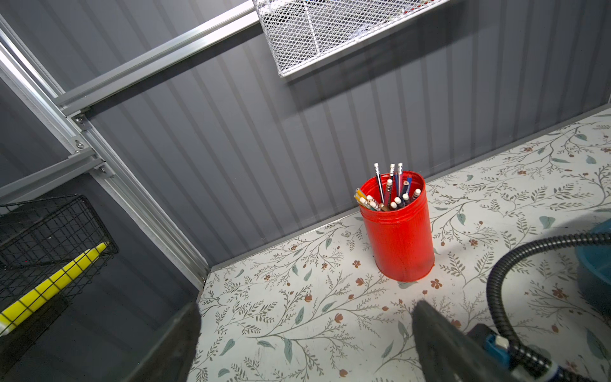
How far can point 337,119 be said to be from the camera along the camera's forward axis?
1.646 ft

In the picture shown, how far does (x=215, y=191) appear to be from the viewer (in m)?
0.55

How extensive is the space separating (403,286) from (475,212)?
21.6 centimetres

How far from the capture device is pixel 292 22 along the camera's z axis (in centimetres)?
31.1

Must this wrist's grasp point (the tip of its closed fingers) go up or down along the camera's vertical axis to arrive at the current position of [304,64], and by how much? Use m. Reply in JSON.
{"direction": "up", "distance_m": 0.231}

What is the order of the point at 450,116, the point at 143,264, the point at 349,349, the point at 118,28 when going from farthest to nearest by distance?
the point at 450,116
the point at 143,264
the point at 118,28
the point at 349,349

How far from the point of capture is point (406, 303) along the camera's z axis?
0.35 metres

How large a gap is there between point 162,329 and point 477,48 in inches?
26.19

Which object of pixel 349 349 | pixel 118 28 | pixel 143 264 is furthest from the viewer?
pixel 143 264

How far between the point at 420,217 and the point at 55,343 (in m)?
0.57

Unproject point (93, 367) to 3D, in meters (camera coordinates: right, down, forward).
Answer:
(-0.344, 0.266, 0.346)

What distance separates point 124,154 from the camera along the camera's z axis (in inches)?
19.13

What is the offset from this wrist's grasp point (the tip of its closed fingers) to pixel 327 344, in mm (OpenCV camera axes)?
(35, 182, 254)

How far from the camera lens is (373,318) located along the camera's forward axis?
353 millimetres

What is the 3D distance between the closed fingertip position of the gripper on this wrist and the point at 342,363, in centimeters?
30.0

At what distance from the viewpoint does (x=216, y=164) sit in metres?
0.52

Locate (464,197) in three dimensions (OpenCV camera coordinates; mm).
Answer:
(350, 13, 473)

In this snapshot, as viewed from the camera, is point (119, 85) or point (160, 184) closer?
point (119, 85)

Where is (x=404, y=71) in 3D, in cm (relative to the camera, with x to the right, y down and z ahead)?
(21.6, -24.5, 47.0)

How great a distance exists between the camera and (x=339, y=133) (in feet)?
1.70

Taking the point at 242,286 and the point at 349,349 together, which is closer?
the point at 349,349

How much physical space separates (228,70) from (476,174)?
1.969 ft

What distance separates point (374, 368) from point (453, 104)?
54.4cm

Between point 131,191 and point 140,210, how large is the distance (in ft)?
0.15

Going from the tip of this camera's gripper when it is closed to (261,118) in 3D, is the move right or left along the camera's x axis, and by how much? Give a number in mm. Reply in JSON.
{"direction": "left", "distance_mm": 99}

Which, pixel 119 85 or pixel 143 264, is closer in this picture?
pixel 119 85

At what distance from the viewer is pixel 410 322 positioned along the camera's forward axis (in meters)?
0.33
